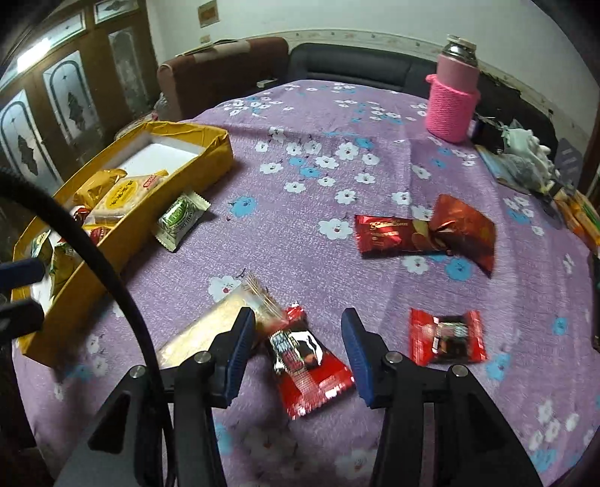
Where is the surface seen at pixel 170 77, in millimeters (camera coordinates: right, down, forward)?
(-657, -911, 795)

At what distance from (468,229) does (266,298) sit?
6.13 inches

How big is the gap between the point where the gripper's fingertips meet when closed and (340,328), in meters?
0.03

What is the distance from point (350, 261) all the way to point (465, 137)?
325 mm

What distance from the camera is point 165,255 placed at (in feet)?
0.57

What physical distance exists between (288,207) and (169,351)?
0.15 meters

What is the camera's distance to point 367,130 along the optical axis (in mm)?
291

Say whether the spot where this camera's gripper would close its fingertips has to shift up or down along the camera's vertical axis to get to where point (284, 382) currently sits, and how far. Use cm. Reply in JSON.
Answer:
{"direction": "down", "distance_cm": 3.0}

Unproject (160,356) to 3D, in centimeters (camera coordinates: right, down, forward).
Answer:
(-9.0, 6.8, 12.2)

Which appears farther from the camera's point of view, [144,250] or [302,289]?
[144,250]

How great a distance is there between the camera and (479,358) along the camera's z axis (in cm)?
10.3

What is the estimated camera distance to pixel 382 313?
136 millimetres

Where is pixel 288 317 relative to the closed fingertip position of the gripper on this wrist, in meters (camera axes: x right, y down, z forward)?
(-0.006, 0.001, 0.001)

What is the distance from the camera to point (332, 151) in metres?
0.24

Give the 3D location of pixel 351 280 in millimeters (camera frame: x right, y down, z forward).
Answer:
(36, 18, 153)

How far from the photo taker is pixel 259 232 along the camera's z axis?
182 millimetres

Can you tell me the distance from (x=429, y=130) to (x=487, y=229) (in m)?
0.26

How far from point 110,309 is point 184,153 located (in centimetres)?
22.4

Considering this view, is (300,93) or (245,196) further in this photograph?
(300,93)

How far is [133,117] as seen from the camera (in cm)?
198.9

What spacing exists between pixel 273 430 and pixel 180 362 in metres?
0.07

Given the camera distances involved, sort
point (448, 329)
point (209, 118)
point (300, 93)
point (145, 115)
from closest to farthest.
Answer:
point (448, 329)
point (209, 118)
point (300, 93)
point (145, 115)

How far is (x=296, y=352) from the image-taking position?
0.369ft

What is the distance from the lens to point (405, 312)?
0.443 feet

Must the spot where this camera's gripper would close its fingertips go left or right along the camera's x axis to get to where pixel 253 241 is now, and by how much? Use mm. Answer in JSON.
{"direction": "left", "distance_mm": 35}

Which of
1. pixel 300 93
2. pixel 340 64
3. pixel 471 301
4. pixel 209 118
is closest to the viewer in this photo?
pixel 471 301
